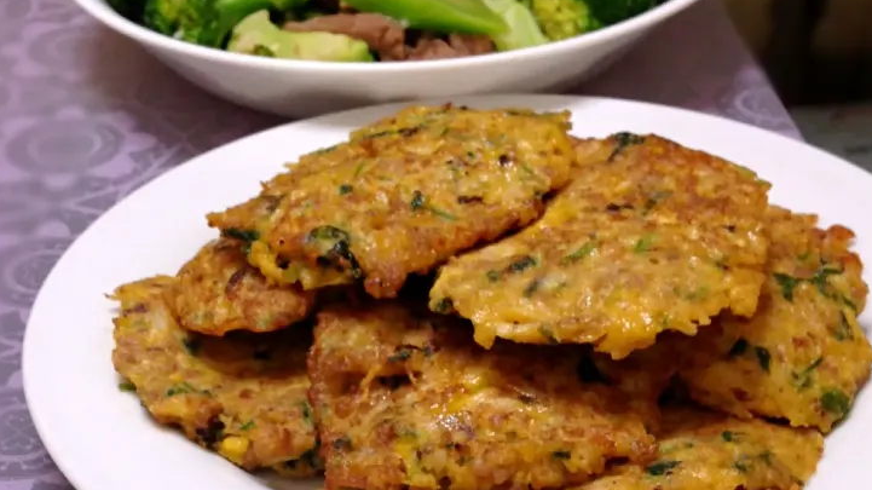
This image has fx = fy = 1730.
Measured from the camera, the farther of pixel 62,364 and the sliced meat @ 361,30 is the sliced meat @ 361,30.
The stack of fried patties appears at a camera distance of 42.5 centimetres.
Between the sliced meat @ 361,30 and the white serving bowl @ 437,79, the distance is 4.8 centimetres.
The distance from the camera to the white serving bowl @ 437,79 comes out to 53.7 centimetres.
